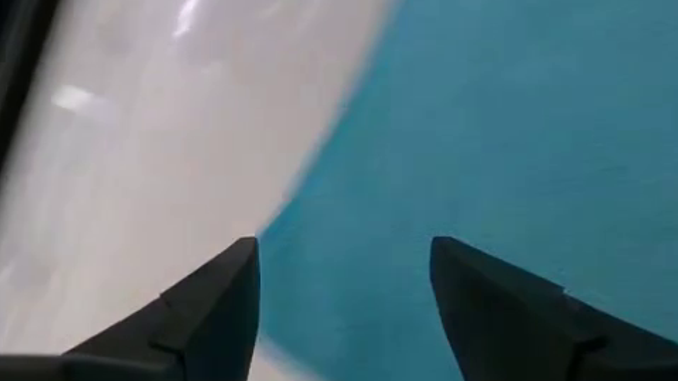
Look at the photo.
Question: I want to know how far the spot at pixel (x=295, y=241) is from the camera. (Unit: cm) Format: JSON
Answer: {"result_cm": 18.2}

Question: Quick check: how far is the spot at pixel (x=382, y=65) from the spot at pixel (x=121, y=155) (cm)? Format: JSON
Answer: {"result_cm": 15.1}

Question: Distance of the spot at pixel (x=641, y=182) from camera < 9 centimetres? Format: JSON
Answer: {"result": false}

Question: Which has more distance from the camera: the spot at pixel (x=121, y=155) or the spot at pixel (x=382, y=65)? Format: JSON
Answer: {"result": "spot at pixel (x=121, y=155)"}

